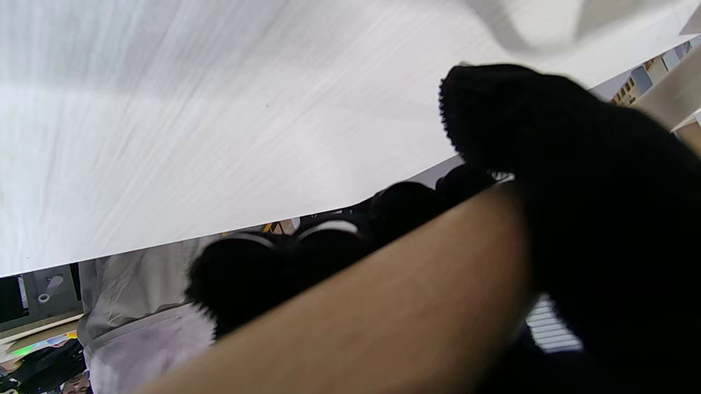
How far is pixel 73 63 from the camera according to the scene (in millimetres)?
116

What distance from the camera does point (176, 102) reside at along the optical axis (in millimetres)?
163

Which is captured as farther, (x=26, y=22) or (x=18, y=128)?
(x=18, y=128)

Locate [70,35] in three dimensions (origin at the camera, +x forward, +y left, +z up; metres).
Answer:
(0.105, 0.102, 0.057)

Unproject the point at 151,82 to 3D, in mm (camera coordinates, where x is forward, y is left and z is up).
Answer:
(143, 98, 55)

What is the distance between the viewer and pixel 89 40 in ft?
0.36

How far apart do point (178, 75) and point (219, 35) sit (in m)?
0.03

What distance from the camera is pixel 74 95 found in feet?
0.43

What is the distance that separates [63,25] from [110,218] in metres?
0.26

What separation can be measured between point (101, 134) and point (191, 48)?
85 mm

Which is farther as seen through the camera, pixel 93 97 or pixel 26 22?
pixel 93 97

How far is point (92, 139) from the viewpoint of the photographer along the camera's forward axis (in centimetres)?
16.7

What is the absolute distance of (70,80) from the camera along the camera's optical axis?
12.3cm

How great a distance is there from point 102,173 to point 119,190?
43 millimetres

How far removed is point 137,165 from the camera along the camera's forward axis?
215 millimetres

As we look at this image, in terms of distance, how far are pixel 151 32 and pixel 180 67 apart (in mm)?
24

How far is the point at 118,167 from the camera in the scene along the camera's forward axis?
20.9cm

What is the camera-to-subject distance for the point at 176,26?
118 millimetres

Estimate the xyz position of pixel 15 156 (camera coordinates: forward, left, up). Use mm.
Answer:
(157, 183, 21)

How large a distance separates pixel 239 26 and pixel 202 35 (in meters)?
0.02
